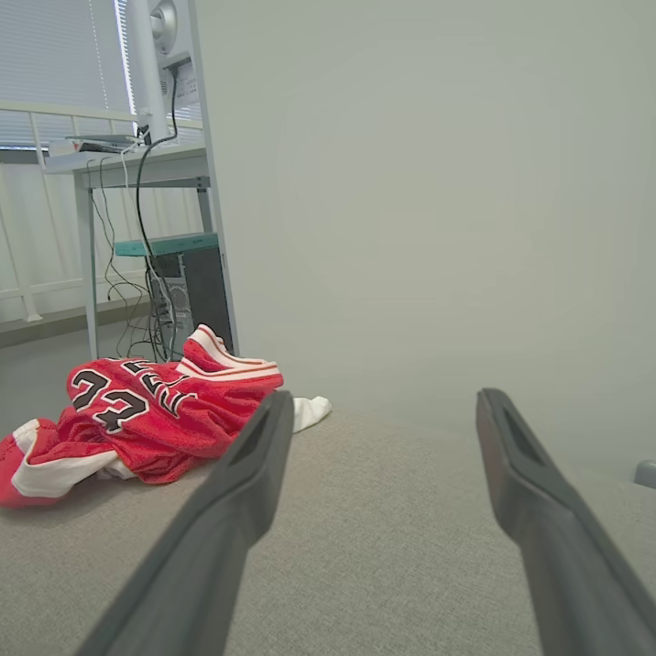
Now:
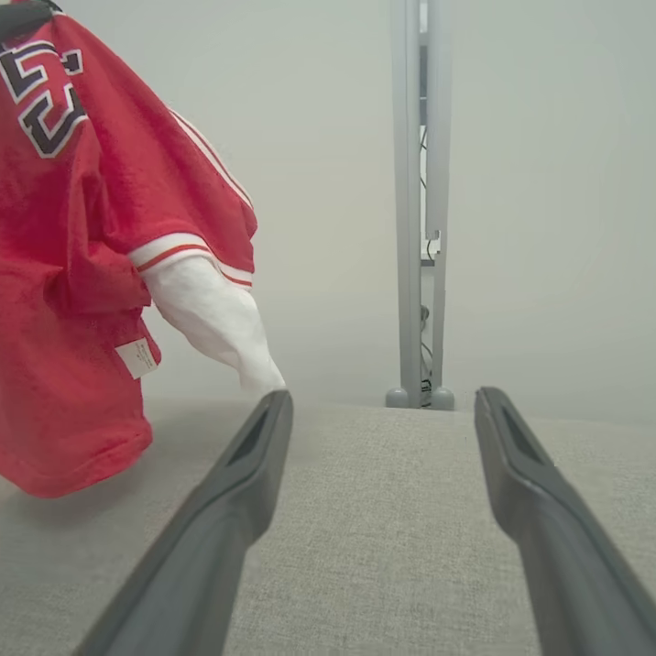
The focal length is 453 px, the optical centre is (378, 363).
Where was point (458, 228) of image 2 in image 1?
out of view
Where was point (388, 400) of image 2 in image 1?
[638, 473]
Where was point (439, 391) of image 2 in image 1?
out of view
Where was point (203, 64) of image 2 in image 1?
[500, 104]
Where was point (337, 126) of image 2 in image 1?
[640, 165]
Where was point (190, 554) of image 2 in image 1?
on the gripper
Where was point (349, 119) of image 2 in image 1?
out of view
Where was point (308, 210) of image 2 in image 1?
[585, 252]
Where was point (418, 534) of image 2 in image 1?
out of view
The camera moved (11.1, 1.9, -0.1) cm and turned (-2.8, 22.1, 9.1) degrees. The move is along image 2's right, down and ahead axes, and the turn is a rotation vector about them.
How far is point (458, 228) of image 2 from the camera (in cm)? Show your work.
Match in image 1: out of view, so can't triangulate
Estimated depth ~ 66.1 cm
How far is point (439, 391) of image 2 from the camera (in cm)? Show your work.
Match in image 1: out of view, so can't triangulate
Estimated depth ~ 77.1 cm
